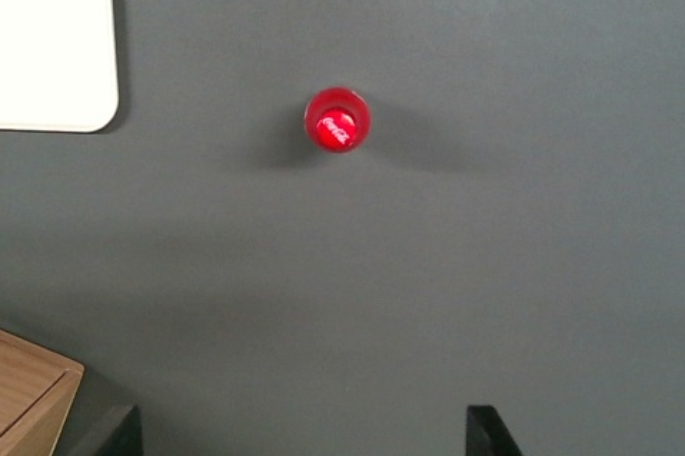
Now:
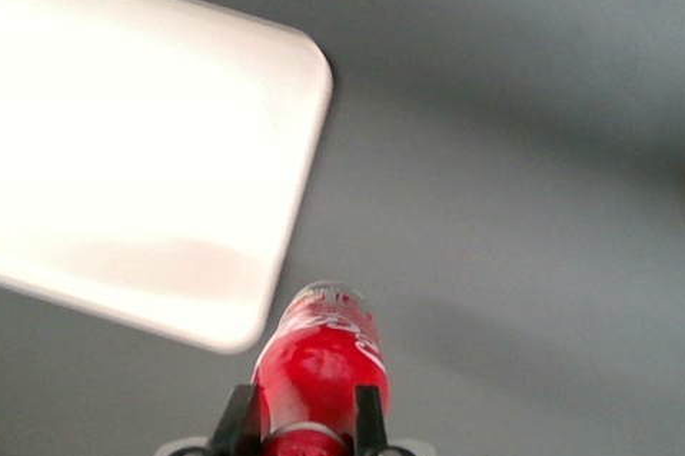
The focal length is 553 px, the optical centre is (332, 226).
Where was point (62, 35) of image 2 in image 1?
out of view
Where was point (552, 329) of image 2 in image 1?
[367, 30]
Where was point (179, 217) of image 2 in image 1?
[17, 18]
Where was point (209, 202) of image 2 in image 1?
out of view
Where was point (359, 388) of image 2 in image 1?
on the gripper
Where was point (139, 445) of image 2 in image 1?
[53, 235]
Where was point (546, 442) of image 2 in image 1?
[394, 138]
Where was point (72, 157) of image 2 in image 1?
out of view
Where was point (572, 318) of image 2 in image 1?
[381, 14]
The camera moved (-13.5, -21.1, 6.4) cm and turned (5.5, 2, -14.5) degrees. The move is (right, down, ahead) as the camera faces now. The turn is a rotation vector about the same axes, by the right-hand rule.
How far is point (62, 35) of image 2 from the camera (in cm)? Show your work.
Same point in image 1: out of view, so can't triangulate
Estimated depth ≈ 44.2 cm
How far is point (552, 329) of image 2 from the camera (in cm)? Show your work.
Same point in image 1: (367, 30)
Lens distortion: small
With the camera's turn undone = (367, 30) rotated by (-5.5, -2, 14.5) degrees = (387, 100)
Shift in y = 100 − 329 = -229 px
Pixels from centre = 100 − 226 = -126 px
Depth = (focal length × move down − pixels from centre × move ahead) / shift = (553 × (-21.1) − (-126) × 6.4) / (-229) = (-11668.3 − (-806.4)) / (-229) = -10861.9 / (-229) = 47.4 cm
